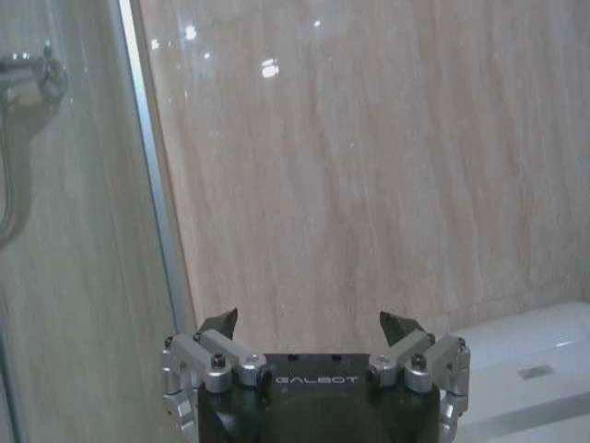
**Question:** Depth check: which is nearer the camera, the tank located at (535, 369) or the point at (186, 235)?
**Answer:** the tank located at (535, 369)

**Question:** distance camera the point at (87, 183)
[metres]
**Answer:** 0.62m

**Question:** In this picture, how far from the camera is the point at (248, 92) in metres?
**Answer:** 0.66m

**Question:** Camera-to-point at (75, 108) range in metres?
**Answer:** 0.61m

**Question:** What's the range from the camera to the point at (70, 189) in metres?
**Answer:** 0.62m

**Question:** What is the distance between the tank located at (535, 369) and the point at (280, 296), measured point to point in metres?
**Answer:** 0.45m

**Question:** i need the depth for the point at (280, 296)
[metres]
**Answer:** 0.67m

